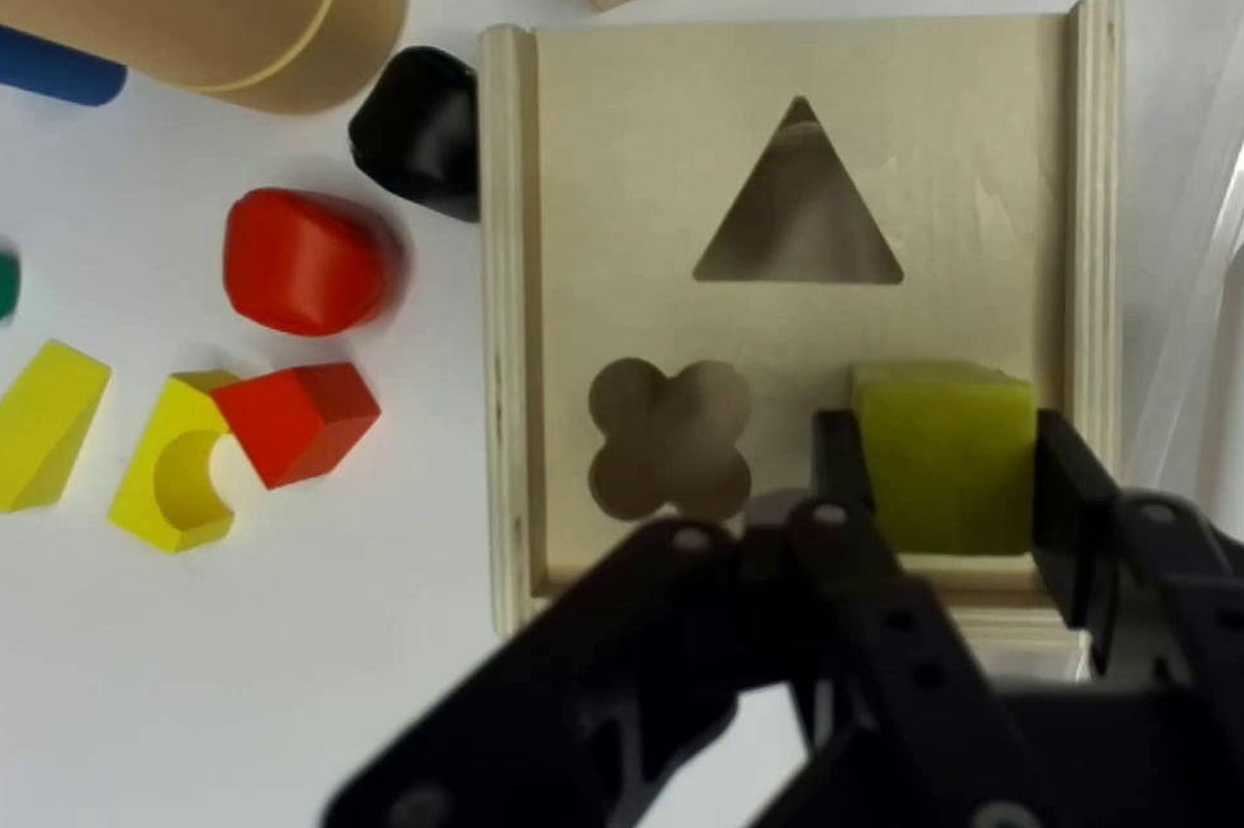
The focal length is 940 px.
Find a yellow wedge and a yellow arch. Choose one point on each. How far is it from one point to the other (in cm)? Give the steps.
Yellow wedge: pixel (26, 430), depth ≈ 36.7 cm
Yellow arch: pixel (157, 455), depth ≈ 34.5 cm
Difference in the image plane ≈ 6.5 cm
Depth difference = 36.7 - 34.5 = 2.2 cm
Distance = sqrt(difference in the image plane^2 + depth difference^2) = sqrt(6.5^2 + 2.2^2) = 6.9 cm
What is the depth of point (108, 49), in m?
0.275
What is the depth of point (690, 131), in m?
0.218
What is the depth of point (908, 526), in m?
0.160
